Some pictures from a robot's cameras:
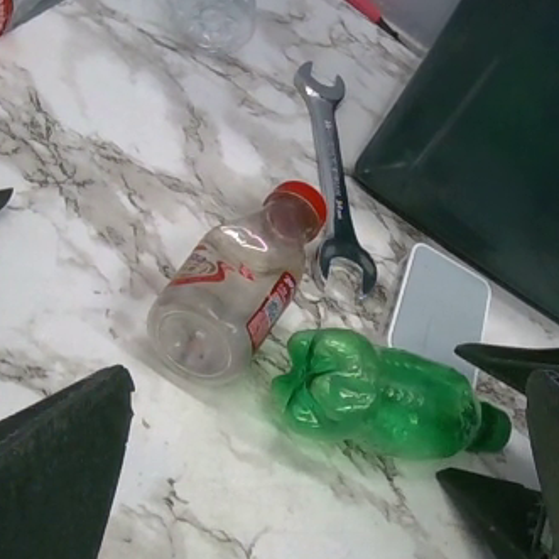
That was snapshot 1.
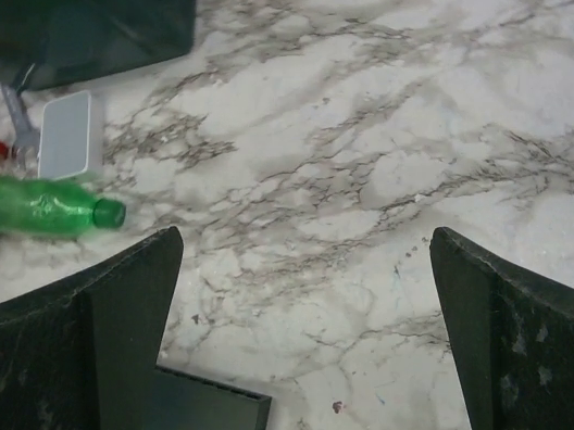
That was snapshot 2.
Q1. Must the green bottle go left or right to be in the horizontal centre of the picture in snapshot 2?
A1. Right.

